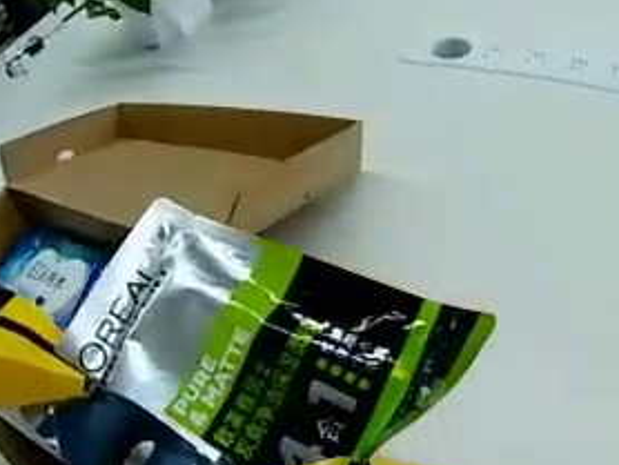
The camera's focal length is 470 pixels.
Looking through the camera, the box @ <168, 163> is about 15.5 in away.
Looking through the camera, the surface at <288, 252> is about 6.8 in away.
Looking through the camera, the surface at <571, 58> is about 14.7 in away.
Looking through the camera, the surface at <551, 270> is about 10.2 in away.
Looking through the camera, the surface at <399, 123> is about 15.1 in away.
